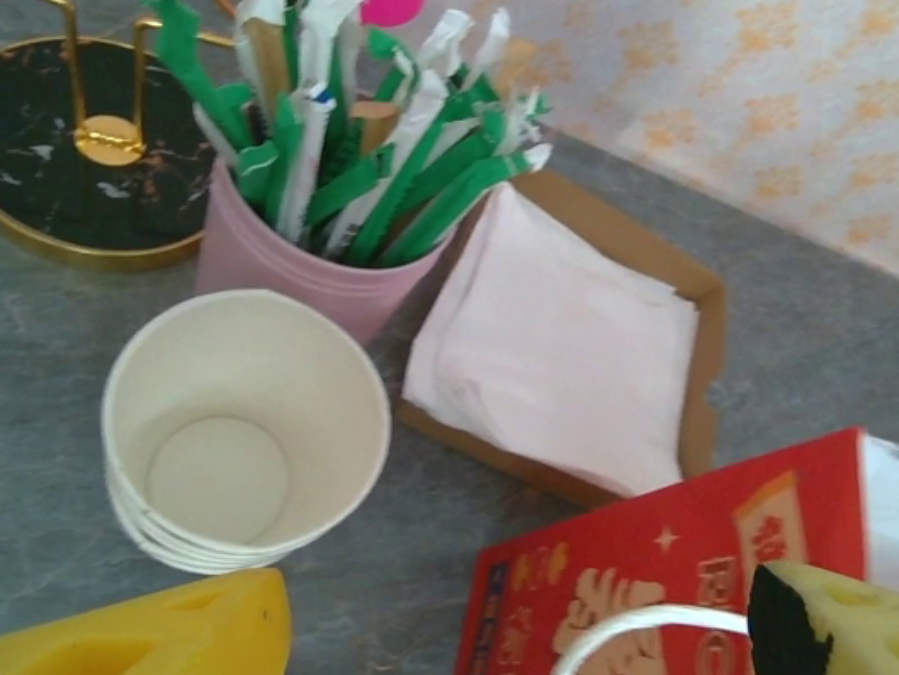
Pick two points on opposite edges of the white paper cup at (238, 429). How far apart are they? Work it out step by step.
Physical size: about 8.7 cm
Endpoints: (102, 429), (390, 429)
Size in the image = 390 - 102 = 288 px
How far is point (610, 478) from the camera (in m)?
0.40
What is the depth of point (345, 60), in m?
0.26
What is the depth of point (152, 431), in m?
0.26
